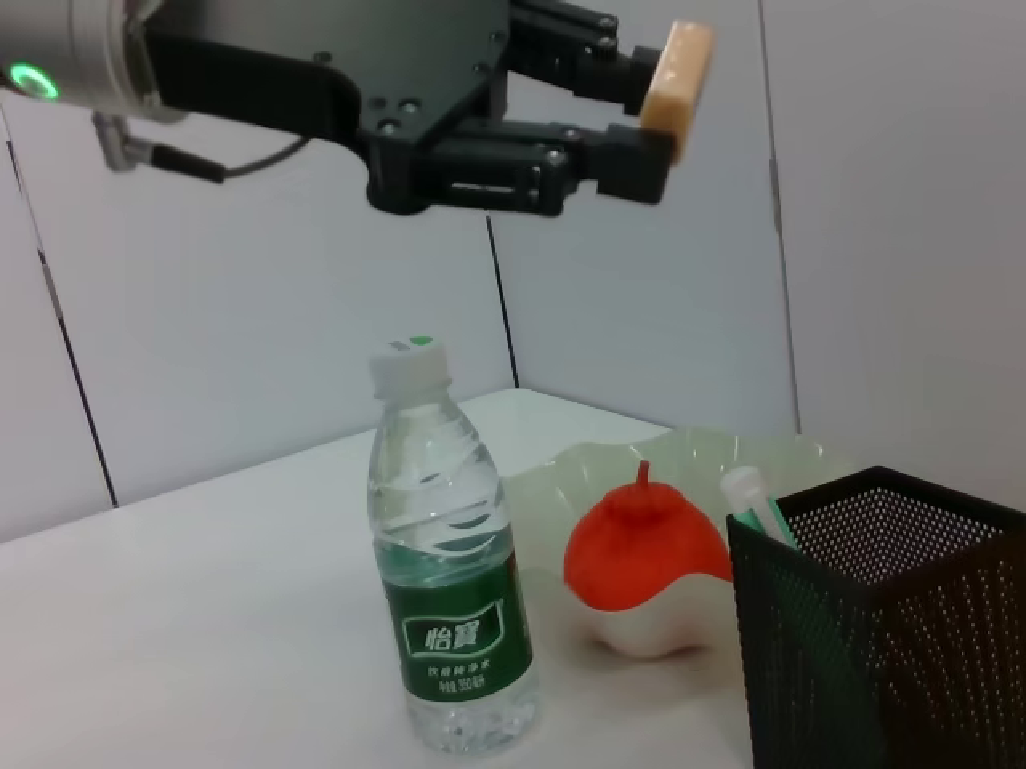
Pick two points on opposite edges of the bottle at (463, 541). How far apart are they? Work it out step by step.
Actual size ≈ 5.6 cm
Opposite edges: (378, 558), (510, 532)
Size in the image = √((510 - 378)² + (558 - 532)²) = 135 px
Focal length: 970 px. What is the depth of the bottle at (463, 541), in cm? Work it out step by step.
Distance = focal length · actual size / size in the image = 970 · 5.6 / 135 = 40.2 cm
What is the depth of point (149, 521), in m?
0.790
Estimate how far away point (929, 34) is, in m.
0.512
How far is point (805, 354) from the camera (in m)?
0.651
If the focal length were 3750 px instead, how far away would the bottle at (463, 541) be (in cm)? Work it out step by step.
Distance = focal length · actual size / size in the image = 3750 · 5.6 / 135 = 155.6 cm
